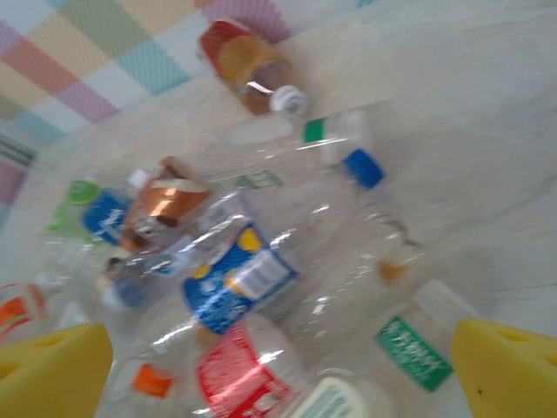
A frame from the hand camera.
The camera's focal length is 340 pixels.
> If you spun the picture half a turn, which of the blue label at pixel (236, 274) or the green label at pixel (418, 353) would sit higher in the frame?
the green label
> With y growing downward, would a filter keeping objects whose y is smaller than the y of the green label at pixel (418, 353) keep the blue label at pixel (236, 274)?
yes
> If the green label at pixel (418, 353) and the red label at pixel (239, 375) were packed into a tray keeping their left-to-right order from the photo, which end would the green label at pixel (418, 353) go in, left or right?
right
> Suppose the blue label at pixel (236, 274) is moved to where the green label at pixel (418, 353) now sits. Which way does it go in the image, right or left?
right
